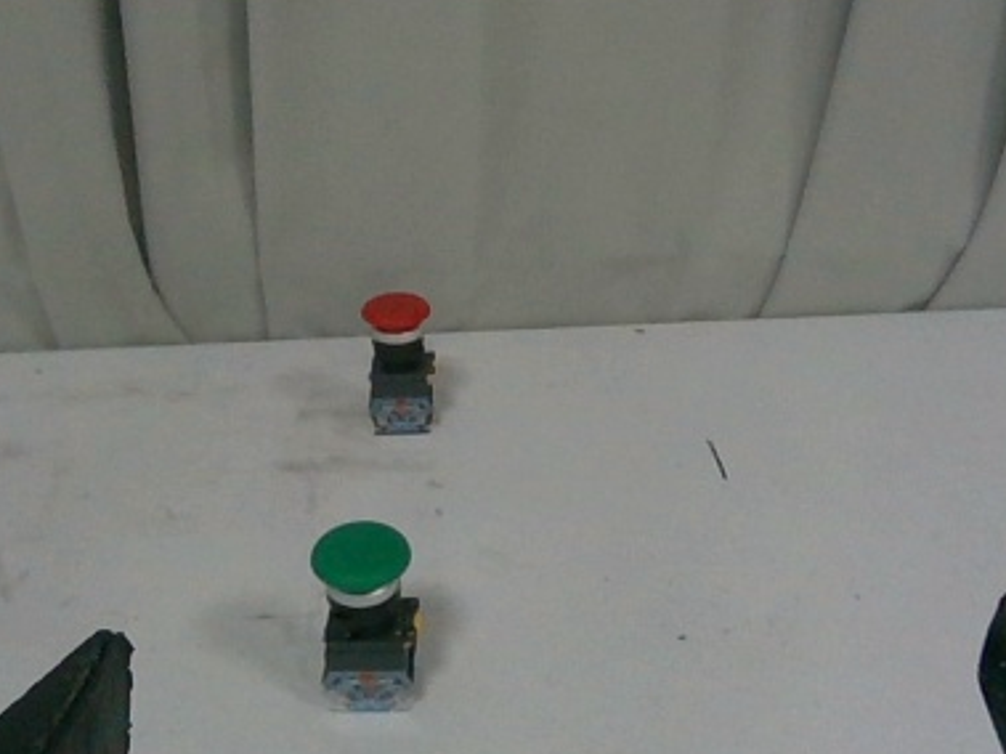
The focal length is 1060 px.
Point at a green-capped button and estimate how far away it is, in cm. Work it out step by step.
Location: (362, 556)
Edge pixels: (311, 557), (410, 557)
Size in pixels = 410 − 311 = 99 px
Real size ≈ 3.7 cm
Depth = focal length × real size / size in pixels = 1060 × 3.7 / 99 = 39.6 cm
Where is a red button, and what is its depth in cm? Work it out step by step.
Location: (396, 311)
Edge pixels: (362, 313), (428, 313)
Size in pixels = 428 − 362 = 66 px
Real size ≈ 3.6 cm
Depth = focal length × real size / size in pixels = 1060 × 3.6 / 66 = 57.8 cm
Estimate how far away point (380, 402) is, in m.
0.600
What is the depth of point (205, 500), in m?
0.564
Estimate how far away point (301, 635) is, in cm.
47.4
